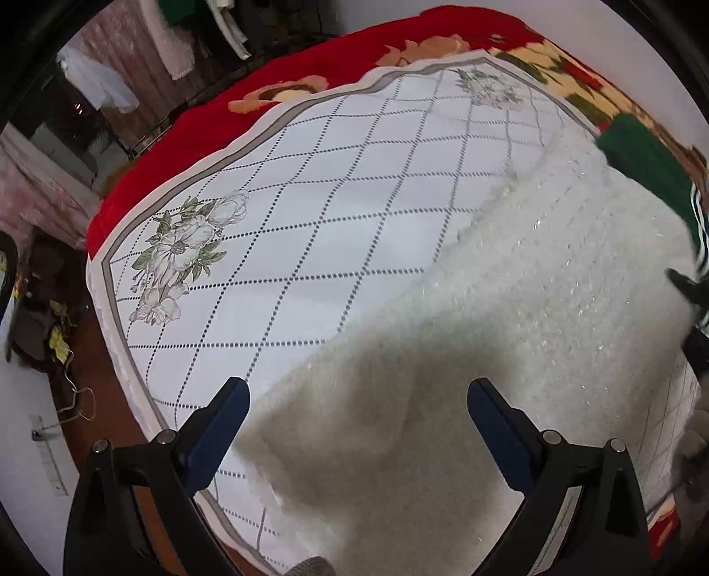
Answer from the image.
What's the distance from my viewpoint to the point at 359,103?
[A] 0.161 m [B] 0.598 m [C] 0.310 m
C
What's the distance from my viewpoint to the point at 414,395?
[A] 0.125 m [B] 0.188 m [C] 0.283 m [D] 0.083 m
B
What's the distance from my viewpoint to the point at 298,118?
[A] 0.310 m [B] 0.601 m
A
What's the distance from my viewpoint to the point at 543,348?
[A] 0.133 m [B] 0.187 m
B
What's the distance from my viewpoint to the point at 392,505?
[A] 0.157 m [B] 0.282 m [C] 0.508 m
A
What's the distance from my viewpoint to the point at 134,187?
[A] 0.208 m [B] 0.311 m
B
